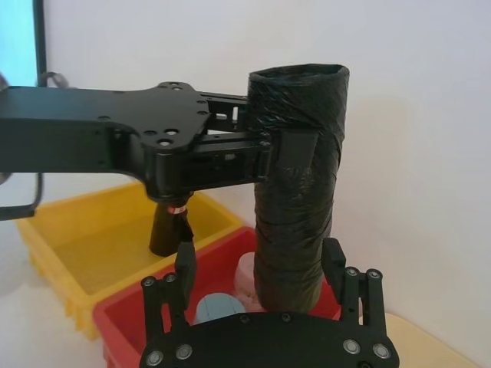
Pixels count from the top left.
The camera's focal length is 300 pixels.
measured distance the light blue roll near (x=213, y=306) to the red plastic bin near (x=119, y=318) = 4 inches.
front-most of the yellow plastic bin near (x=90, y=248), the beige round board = The beige round board.
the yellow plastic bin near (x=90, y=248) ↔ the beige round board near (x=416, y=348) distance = 17 inches.
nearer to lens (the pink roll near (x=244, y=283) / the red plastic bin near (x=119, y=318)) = The red plastic bin.
